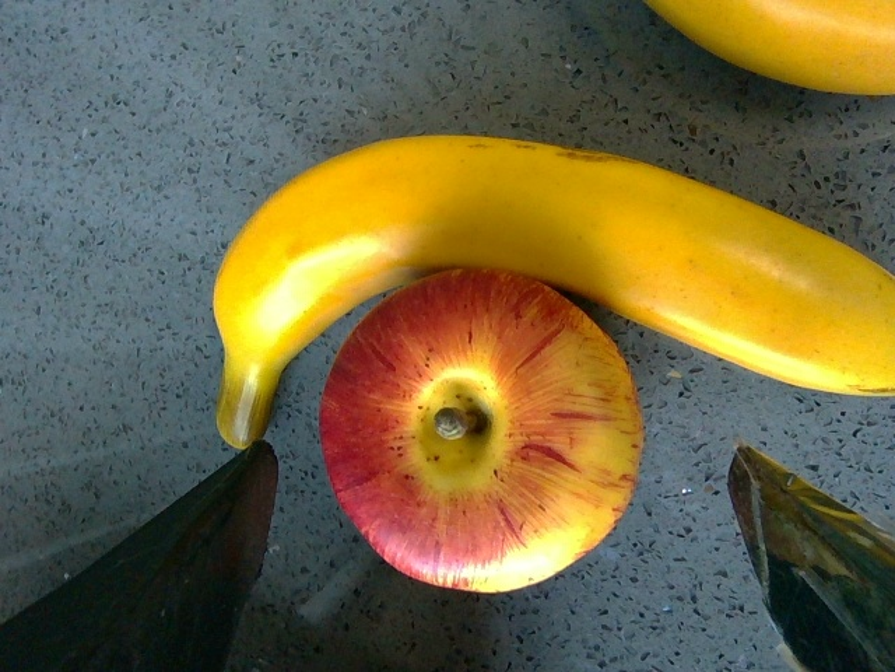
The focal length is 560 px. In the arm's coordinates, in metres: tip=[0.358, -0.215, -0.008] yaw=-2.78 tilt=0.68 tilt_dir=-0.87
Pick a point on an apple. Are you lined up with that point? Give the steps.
Apple: at (476, 427)
Going straight down, the gripper lands at: (498, 459)
Gap right in the image ≈ -0.005 m
Gap up in the image ≈ 0.005 m
Image right, in the arm's axes = (cos(yaw), sin(yaw)) = (cos(-2.78), sin(-2.78)) = (-0.935, -0.354)
Image up, in the arm's axes = (-sin(yaw), cos(yaw)) = (0.354, -0.935)
Move = gap right · image right + gap up · image up = -0.005 · (-0.935, -0.354) + 0.005 · (0.354, -0.935) = (0.006, -0.003) m
New position = tip + move = (0.358, -0.215) + (0.006, -0.003) = (0.364, -0.218) m
Length of the move = √(0.006² + (-0.003)²) = 0.007 m
Lined up (within 0.02 m)? 0.007 < 0.02, so yes
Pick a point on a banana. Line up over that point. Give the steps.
Banana: at (560, 238)
Going straight down, the gripper lands at: (498, 459)
Gap right in the image ≈ 0.010 m
Gap up in the image ≈ 0.047 m
Image right, in the arm's axes = (cos(yaw), sin(yaw)) = (cos(-2.78), sin(-2.78)) = (-0.935, -0.354)
Image up, in the arm's axes = (-sin(yaw), cos(yaw)) = (0.354, -0.935)
Move = gap right · image right + gap up · image up = 0.010 · (-0.935, -0.354) + 0.047 · (0.354, -0.935) = (0.007, -0.047) m
New position = tip + move = (0.358, -0.215) + (0.007, -0.047) = (0.365, -0.262) m
Length of the move = √(0.007² + (-0.047)²) = 0.048 m
Lined up to begin with (within 0.02 m)? 0.048 ≥ 0.02, so no
